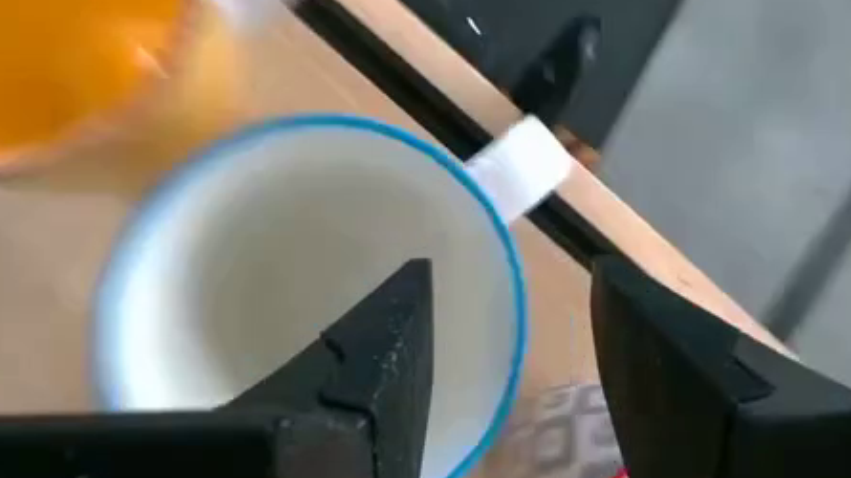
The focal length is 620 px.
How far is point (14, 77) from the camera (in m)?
0.16
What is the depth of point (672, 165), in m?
1.19
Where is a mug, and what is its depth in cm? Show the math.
Position in the image: (322, 197)
Edges: (140, 208), (524, 326)
Size in the image = sqrt((524 - 140)^2 + (326 - 208)^2) = 402 px
Actual size ≈ 8.2 cm
Distance from the camera = focal length * actual size / size in the image = 620 * 8.2 / 402 = 12.6 cm
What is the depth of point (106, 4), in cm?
15.7
